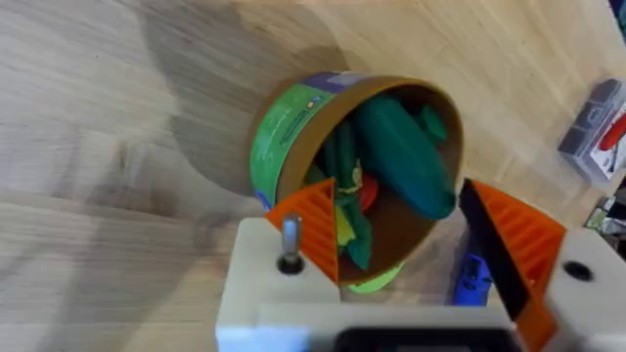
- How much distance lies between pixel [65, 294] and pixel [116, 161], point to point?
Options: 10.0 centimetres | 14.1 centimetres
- 10.0 centimetres
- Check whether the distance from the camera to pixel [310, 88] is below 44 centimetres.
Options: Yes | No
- Yes
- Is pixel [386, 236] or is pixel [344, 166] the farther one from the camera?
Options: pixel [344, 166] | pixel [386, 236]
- pixel [386, 236]
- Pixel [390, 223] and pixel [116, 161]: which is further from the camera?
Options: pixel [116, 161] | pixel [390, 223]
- pixel [390, 223]
